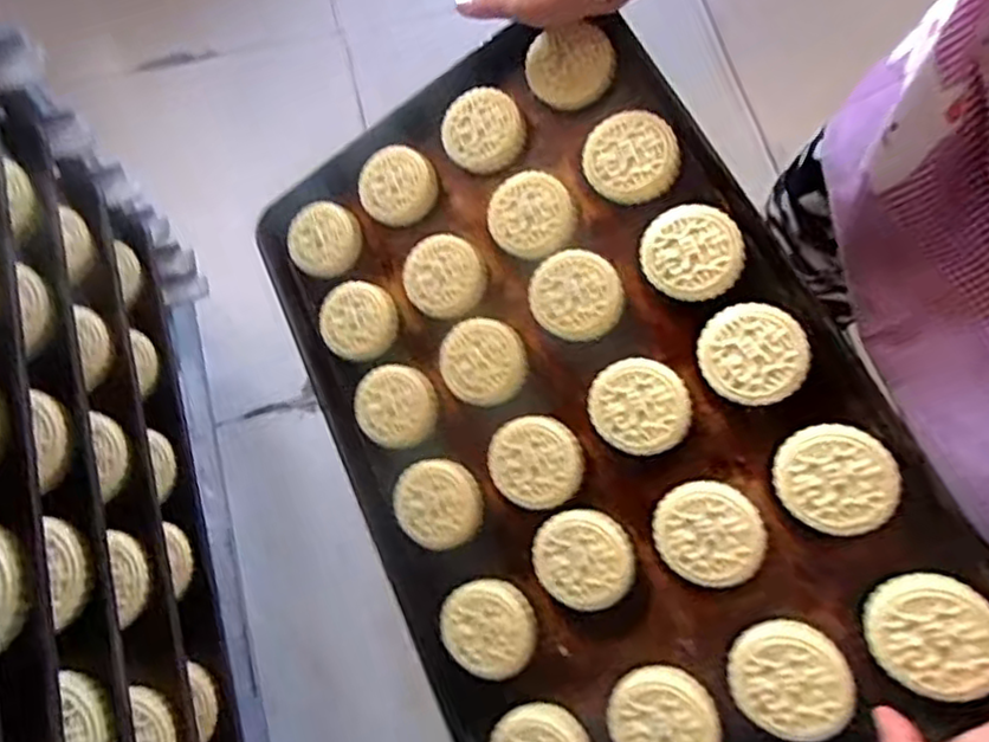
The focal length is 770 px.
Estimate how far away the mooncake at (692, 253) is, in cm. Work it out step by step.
Edges: (638, 253), (746, 253)
True span ≈ 8.2 cm
Apparent span = 746 - 638 = 108 px
Distance from the camera = focal length × true span / apparent span = 770 × 8.2 / 108 = 58.5 cm
